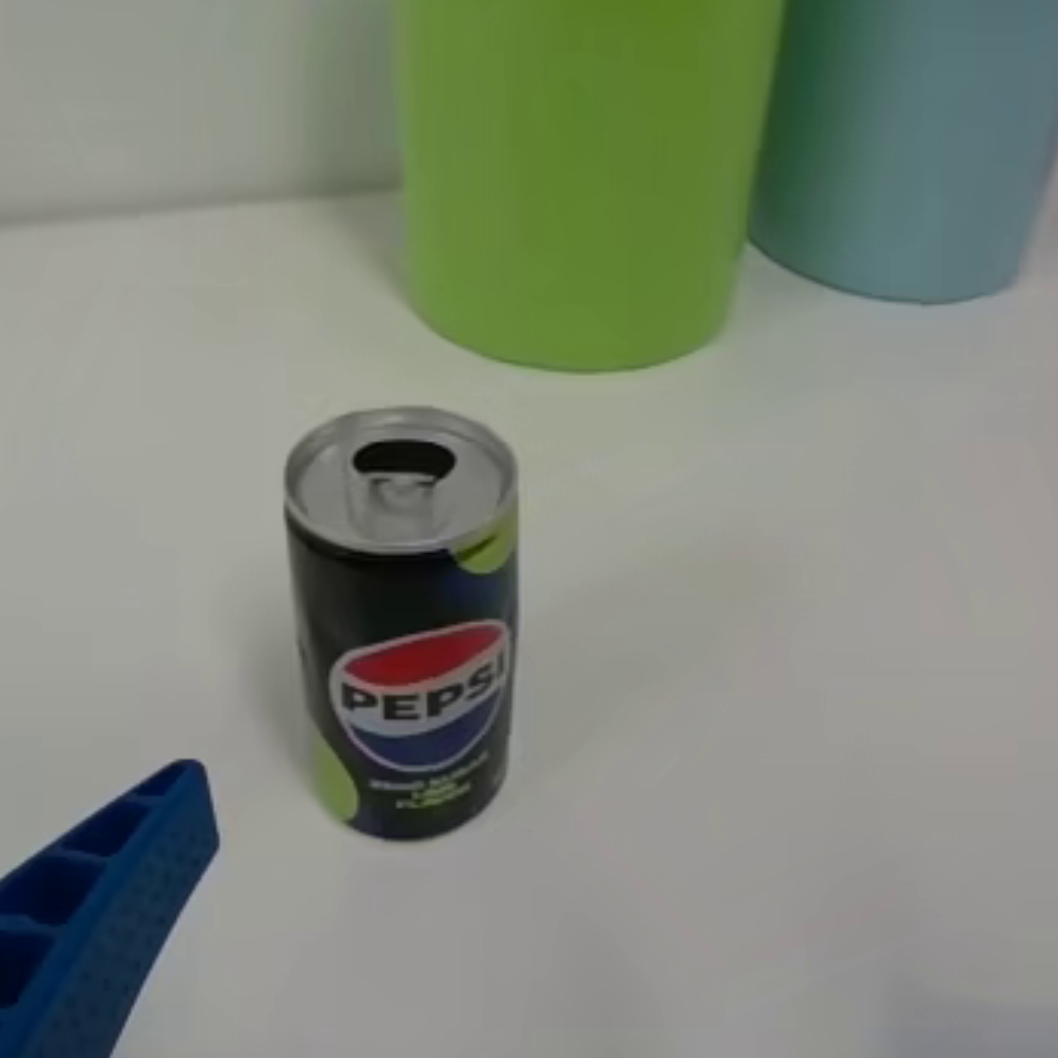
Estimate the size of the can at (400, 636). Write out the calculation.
Actual size ~ 11.0 cm
Endpoints: (400, 410), (400, 839)
Size in pixels = 839 - 410 = 429 px
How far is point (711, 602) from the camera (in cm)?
38.9
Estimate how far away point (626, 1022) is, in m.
0.27
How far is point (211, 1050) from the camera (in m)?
0.26
